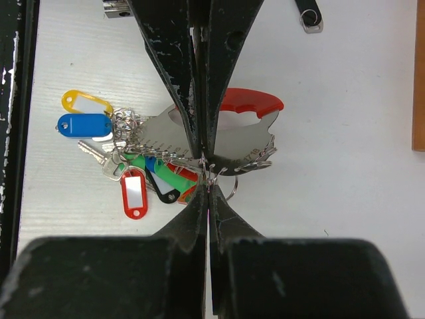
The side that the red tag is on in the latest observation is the left.
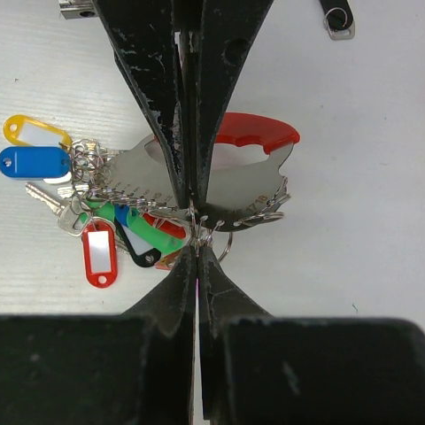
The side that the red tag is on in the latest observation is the left.
